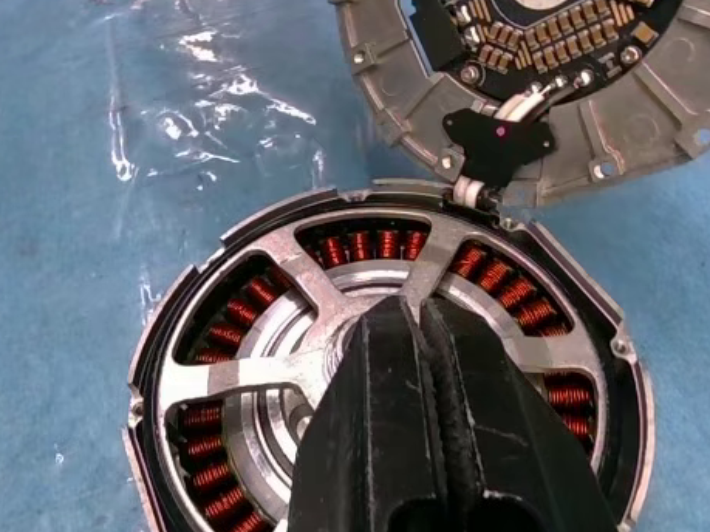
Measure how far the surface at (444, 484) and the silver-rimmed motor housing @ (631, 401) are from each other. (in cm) 6
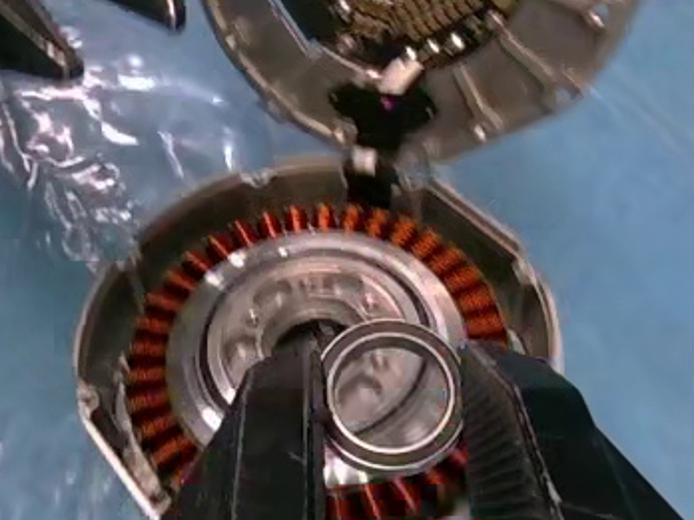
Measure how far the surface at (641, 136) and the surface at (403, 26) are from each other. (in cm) 8
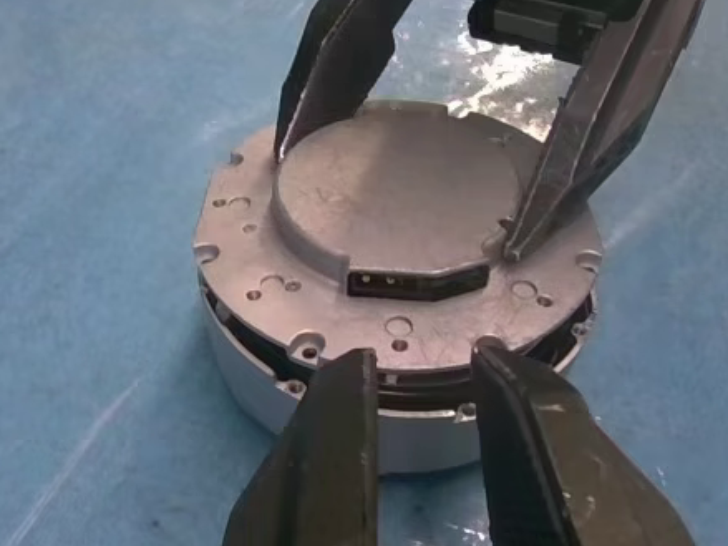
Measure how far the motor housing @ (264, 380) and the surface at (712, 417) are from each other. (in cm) 12
